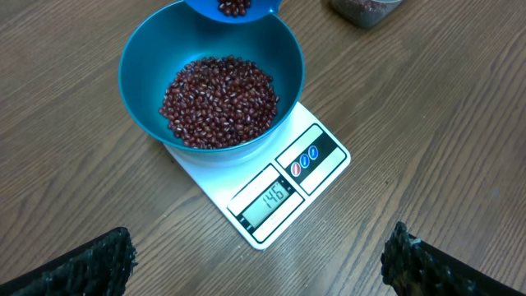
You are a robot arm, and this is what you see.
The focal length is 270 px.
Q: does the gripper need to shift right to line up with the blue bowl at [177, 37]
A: No
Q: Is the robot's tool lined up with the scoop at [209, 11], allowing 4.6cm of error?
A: No
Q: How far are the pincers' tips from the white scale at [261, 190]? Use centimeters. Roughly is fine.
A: About 19cm straight-line.
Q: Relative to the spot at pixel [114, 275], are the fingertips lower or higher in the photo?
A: The fingertips are higher in the photo.
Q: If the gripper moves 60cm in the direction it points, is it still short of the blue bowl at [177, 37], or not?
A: No
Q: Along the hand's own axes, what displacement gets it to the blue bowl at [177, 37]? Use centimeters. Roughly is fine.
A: The gripper should go 9cm left, 5cm up and 24cm forward.
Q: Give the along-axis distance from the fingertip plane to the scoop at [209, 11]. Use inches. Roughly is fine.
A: Approx. 9in.
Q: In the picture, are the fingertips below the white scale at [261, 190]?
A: Yes.
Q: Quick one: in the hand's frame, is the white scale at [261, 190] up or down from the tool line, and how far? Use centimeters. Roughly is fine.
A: It's 10cm down in the gripper's frame.
